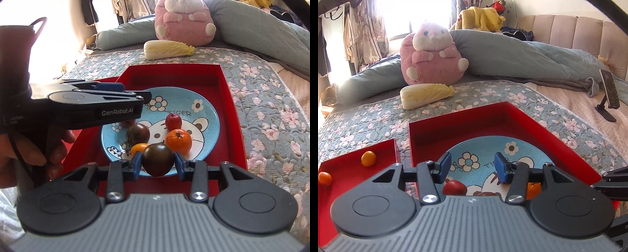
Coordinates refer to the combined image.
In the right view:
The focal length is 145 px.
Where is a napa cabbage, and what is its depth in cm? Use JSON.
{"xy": [426, 95], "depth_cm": 47.7}
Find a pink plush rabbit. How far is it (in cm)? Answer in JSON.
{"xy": [432, 58], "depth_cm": 58.4}
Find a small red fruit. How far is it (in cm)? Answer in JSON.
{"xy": [454, 187], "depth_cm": 19.0}
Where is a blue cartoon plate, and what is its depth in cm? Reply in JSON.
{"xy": [482, 147], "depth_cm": 27.6}
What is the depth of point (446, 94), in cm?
51.8
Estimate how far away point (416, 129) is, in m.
0.281
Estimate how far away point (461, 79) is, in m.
0.750
